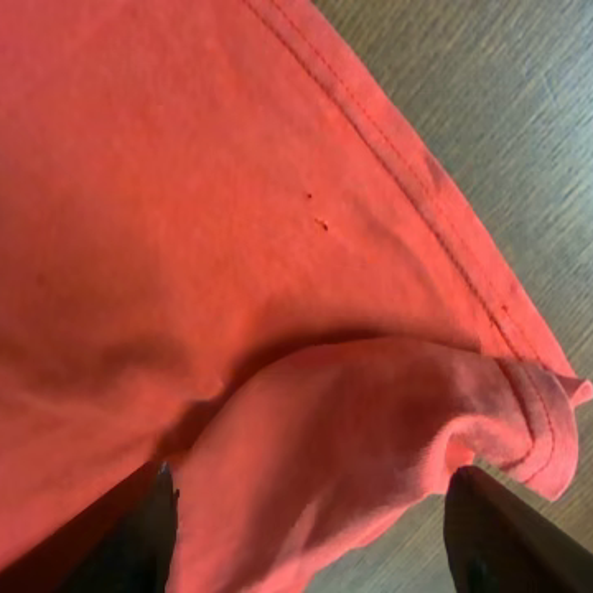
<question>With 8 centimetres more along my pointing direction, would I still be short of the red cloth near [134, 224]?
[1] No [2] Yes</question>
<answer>2</answer>
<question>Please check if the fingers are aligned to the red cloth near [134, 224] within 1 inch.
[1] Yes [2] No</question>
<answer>2</answer>
